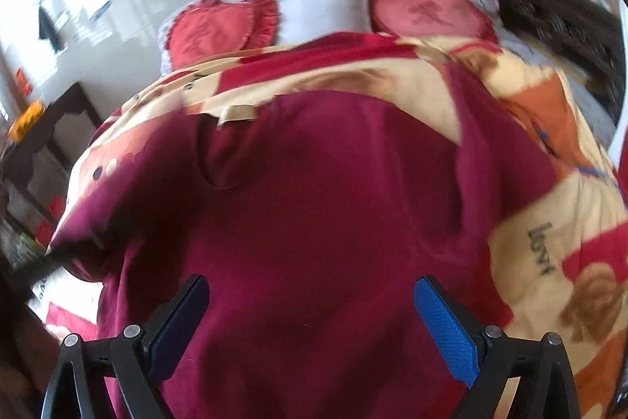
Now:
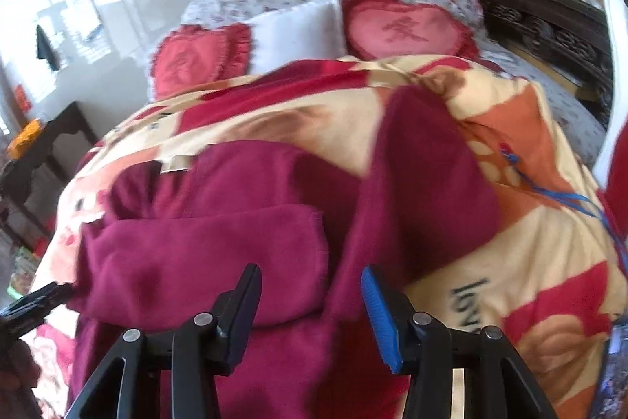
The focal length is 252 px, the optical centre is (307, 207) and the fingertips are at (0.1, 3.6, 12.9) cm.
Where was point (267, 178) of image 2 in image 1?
[357, 126]
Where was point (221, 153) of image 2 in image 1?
[295, 103]
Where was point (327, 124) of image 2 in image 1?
[396, 86]
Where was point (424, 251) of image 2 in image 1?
[508, 195]
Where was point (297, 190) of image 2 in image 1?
[391, 137]
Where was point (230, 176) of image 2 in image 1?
[312, 124]
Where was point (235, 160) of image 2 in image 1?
[312, 109]
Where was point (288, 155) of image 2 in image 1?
[376, 105]
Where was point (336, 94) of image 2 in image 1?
[392, 61]
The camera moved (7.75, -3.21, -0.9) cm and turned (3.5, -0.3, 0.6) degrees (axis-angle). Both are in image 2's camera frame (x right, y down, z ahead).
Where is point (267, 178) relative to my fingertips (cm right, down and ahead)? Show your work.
Same point in image 1: (357, 126)
Lens distortion: small
With the camera's turn undone = (357, 126) rotated by (-3.5, 0.3, -0.6) degrees = (357, 142)
Disparity in x = 357 - 267 = 90 px
Pixels from centre = 357 - 307 = 50 px
Depth = (focal length * move right - pixels from centre * move ahead) / disparity = (252 * 7.75 - 50 * (-0.9)) / 90 = (1953 - (-45)) / 90 = 1998 / 90 = 22.2 cm
Right of the camera = (x - centre x) * depth / focal length = (267 - 307) * 22.2 / 252 = -3.5 cm
Down from the camera = (y - centre y) * depth / focal length = (178 - 207) * 22.2 / 252 = -2.6 cm
From the fingertips = (right, down, depth) - fingertips = (-3.5, -2.6, 22.2) - (0.1, 3.6, 12.9) = (-3.6, -6.2, 9.3) cm
Is that point where the fingertips would close? no
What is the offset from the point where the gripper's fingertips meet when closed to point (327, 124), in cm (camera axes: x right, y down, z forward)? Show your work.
Same point in image 1: (396, 86)
Lens distortion: too large to triangulate
Depth ≈ 26.0 cm
Right of the camera ≈ 2.2 cm
Down from the camera ≈ -8.9 cm
From the fingertips = (right, down, depth) - fingertips = (2.2, -8.9, 26.0) - (0.1, 3.6, 12.9) = (2.1, -12.5, 13.1) cm
Is that point where the fingertips would close? no
